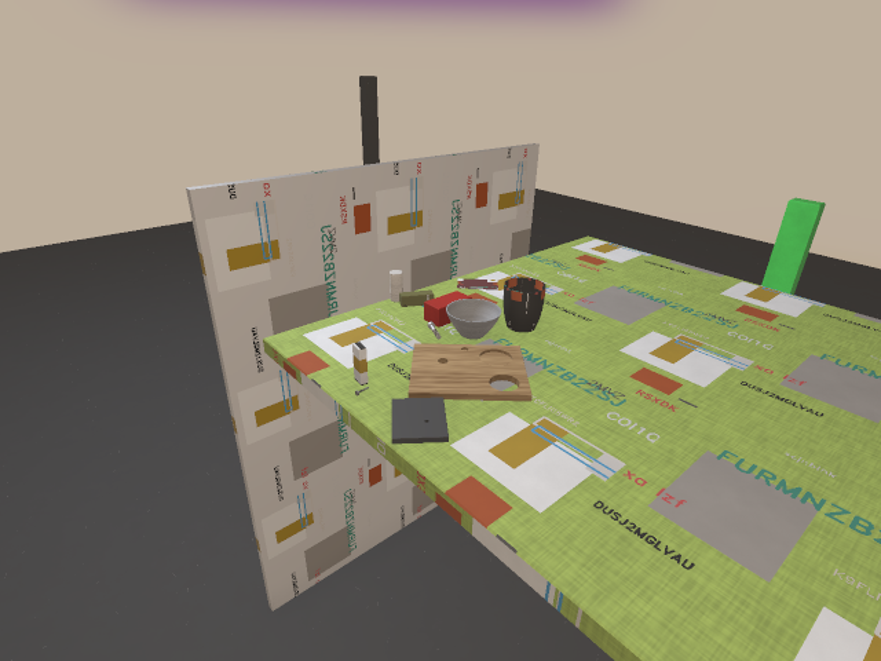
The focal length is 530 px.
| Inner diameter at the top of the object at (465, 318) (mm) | 91 mm |
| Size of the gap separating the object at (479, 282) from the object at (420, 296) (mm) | 83 mm |
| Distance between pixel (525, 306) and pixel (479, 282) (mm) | 248 mm |
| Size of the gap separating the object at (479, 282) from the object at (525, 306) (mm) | 137 mm |
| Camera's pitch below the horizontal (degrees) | 27 degrees |
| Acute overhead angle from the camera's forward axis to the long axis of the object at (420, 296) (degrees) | 75 degrees |
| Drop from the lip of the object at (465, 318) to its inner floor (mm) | 43 mm |
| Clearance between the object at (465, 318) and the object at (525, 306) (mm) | 12 mm |
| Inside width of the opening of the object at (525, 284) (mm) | 69 mm |
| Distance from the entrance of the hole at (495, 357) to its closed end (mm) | 5 mm |
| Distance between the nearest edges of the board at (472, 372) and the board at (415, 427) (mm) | 6 mm |
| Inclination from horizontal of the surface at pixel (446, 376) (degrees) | 0 degrees |
